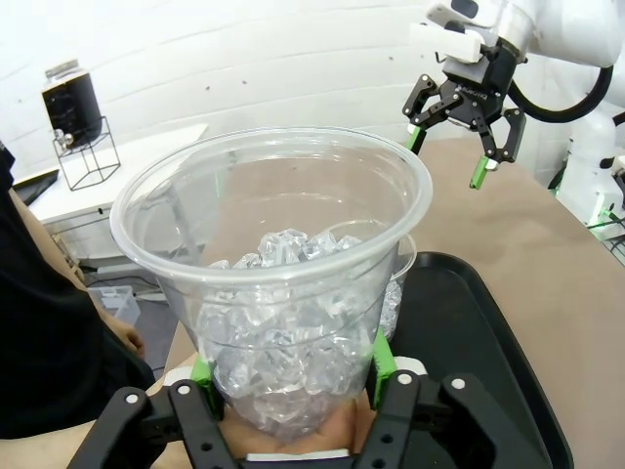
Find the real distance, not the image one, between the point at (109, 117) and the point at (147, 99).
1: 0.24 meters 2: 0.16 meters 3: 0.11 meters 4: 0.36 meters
1

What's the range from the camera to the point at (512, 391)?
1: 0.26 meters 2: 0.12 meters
1

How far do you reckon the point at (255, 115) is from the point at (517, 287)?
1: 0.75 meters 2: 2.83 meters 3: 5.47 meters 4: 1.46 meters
4

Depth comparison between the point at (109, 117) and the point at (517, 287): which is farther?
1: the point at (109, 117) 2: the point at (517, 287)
1

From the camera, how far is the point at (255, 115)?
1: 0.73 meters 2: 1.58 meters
2

